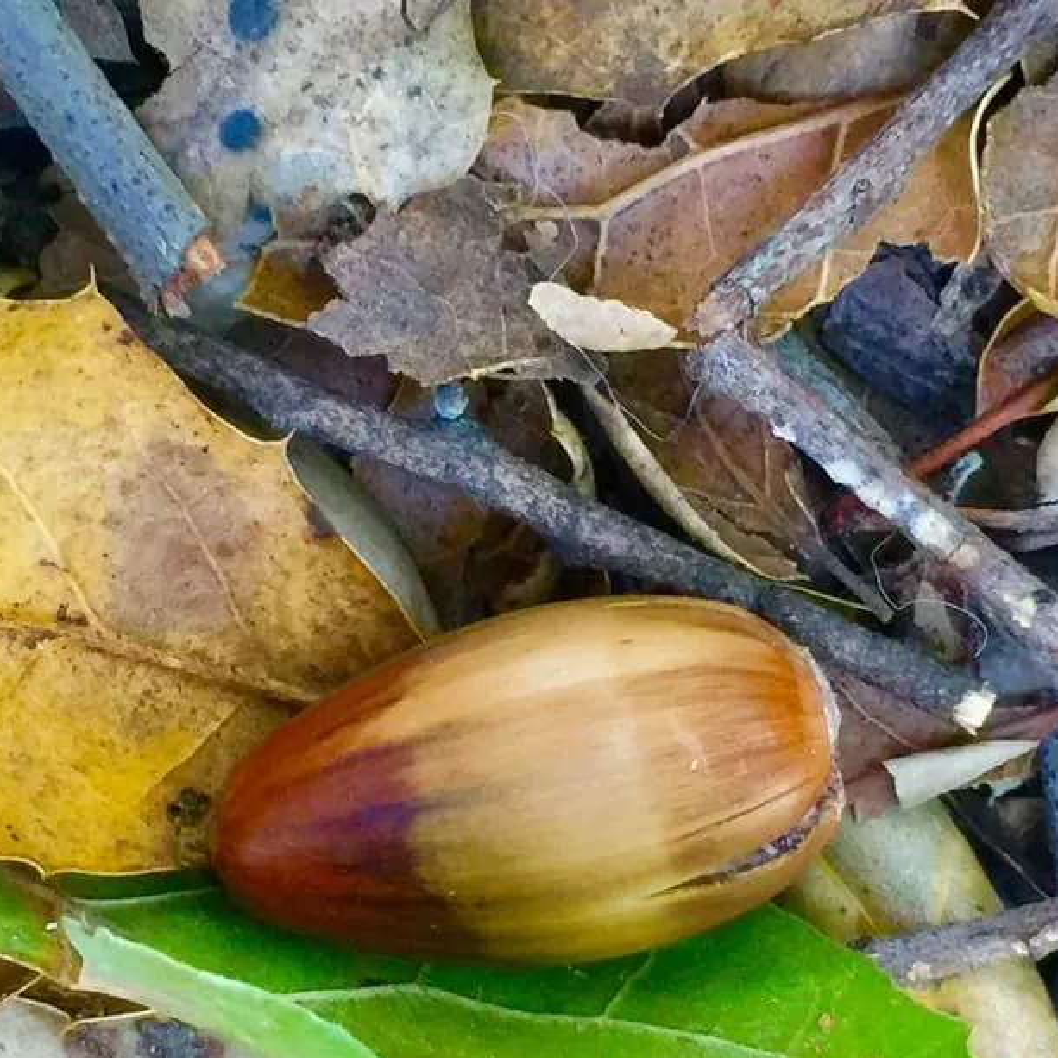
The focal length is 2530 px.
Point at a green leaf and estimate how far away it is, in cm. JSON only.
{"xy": [568, 1057], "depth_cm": 10.9}
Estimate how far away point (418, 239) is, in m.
0.115
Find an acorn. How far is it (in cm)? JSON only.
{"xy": [541, 789], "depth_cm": 10.6}
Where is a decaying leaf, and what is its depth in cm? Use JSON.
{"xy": [998, 1019], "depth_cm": 12.2}
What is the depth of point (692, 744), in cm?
10.7
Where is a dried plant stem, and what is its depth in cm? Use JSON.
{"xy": [554, 511], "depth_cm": 11.8}
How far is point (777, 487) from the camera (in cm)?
12.2
